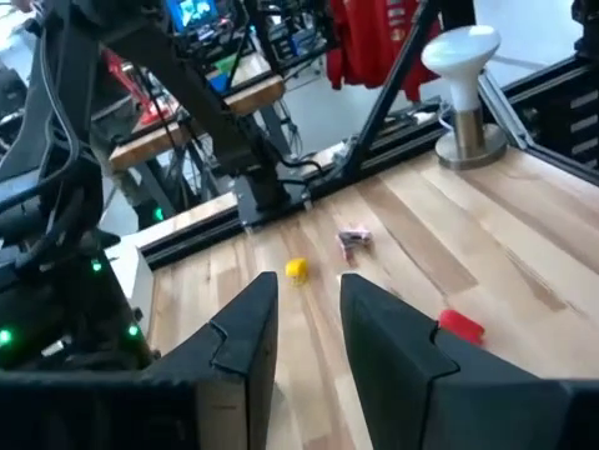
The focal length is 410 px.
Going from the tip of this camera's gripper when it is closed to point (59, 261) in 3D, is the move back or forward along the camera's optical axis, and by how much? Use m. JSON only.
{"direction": "forward", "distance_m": 0.152}

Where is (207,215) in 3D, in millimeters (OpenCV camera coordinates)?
(-182, -18, 789)

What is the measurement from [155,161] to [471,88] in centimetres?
148.8

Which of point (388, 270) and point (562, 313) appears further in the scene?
point (388, 270)

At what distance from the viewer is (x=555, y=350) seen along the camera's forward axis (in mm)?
346

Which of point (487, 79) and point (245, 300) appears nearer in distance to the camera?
point (245, 300)

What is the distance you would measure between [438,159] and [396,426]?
0.625 m

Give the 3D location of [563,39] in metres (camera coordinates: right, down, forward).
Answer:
(1.719, -1.210, 2.738)

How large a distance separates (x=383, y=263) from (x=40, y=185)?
0.378 meters

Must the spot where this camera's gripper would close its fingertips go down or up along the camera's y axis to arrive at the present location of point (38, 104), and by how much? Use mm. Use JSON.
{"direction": "up", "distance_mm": 117}

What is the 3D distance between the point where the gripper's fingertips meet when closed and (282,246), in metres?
0.510

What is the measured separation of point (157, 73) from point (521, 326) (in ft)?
1.538

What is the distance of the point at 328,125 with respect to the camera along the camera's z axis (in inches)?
122.62

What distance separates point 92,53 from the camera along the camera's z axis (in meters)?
0.348

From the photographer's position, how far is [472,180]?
1.911 feet

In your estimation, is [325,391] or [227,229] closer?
[325,391]

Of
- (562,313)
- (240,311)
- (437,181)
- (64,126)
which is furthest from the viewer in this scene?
(437,181)

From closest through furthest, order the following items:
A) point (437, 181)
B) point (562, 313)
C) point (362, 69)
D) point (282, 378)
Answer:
point (562, 313), point (282, 378), point (437, 181), point (362, 69)

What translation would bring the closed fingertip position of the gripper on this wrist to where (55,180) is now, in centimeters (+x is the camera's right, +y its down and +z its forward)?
(-17.4, -5.1, 16.2)

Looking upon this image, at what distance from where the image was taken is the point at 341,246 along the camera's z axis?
55.7 centimetres

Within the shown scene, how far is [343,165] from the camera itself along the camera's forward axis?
2.248ft

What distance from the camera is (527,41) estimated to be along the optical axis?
304.1cm

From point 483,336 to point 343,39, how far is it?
1576 millimetres

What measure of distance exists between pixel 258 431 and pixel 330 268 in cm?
46.6

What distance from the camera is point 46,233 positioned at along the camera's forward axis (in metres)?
0.263

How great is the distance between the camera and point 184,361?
0.197 ft

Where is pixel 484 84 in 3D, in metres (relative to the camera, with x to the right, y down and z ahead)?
(0.273, -0.208, 0.615)
